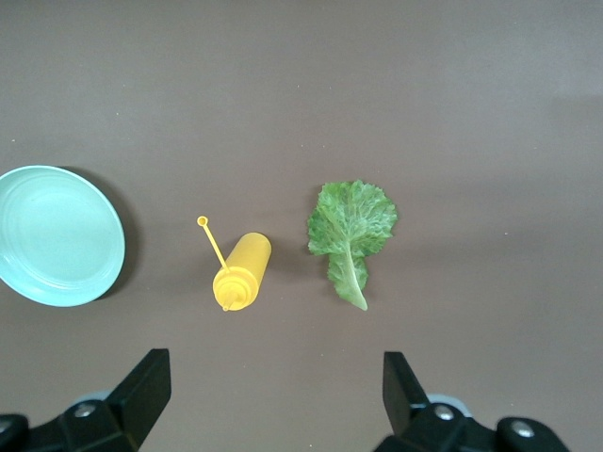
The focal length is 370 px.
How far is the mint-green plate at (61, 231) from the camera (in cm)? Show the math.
Real size ≈ 19.5 cm
Opposite edges: (62, 169), (62, 306)
Size in pixels = 306 − 169 = 137 px
Depth = focal length × real size ÷ size in pixels = 370 × 19.5 ÷ 137 = 52.7 cm
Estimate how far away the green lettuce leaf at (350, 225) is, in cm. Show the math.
Real size ≈ 13.9 cm
Opposite edges: (331, 281), (365, 183)
Size in pixels = √((365 − 331)² + (281 − 183)²) = 104 px
Depth = focal length × real size ÷ size in pixels = 370 × 13.9 ÷ 104 = 49.5 cm
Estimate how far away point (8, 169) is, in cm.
49.3
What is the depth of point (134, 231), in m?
0.51
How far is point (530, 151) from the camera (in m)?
0.47
